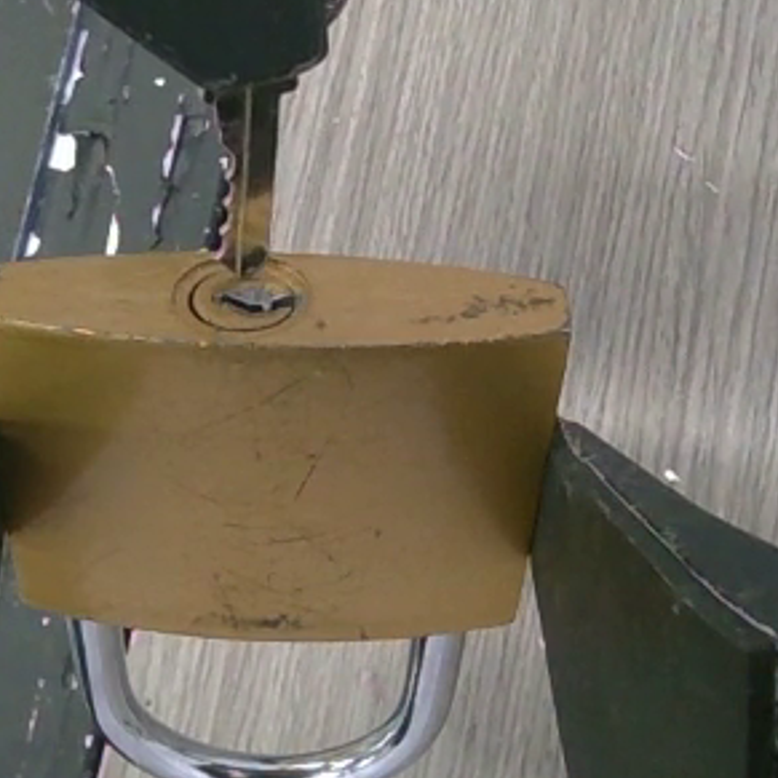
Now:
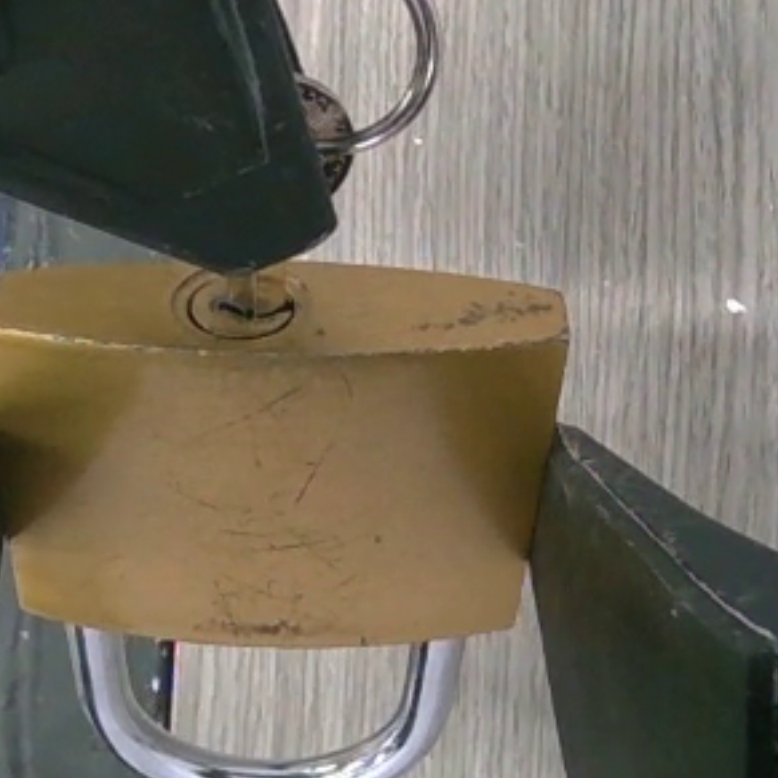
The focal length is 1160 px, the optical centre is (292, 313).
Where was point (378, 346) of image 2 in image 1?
moved
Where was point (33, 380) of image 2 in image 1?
moved
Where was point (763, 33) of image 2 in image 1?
[724, 254]
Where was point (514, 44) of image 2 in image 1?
[515, 221]
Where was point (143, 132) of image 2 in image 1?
moved
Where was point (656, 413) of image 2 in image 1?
hidden
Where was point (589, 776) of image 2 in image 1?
on the gripper
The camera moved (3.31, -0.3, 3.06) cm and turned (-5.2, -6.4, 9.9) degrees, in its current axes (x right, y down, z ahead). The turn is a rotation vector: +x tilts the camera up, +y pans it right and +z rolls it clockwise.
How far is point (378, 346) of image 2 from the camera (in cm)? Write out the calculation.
Same point in image 1: it moved, so can't triangulate
Estimated depth ≈ 12.5 cm
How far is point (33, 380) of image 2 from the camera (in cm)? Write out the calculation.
Same point in image 1: it moved, so can't triangulate
Estimated depth ≈ 13.0 cm
